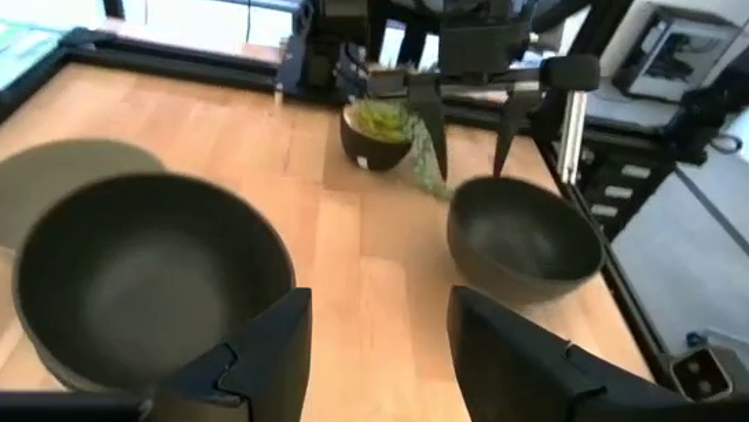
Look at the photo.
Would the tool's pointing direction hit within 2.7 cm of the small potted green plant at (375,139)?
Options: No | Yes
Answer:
No
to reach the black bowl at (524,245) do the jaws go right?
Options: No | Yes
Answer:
Yes
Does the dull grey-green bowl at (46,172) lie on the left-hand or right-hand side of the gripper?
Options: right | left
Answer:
left
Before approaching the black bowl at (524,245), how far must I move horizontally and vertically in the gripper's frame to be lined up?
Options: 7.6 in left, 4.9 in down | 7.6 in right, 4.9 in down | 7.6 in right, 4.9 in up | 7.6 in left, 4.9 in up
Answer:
7.6 in right, 4.9 in down
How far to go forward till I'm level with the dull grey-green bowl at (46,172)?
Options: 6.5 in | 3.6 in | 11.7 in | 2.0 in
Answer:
11.7 in
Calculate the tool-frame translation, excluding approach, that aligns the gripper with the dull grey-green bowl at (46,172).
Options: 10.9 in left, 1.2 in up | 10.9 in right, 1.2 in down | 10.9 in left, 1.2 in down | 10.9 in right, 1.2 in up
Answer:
10.9 in left, 1.2 in down
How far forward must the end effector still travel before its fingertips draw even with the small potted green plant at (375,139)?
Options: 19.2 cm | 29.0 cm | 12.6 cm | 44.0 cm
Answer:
44.0 cm
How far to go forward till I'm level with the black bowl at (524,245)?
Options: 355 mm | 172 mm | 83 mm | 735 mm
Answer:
355 mm
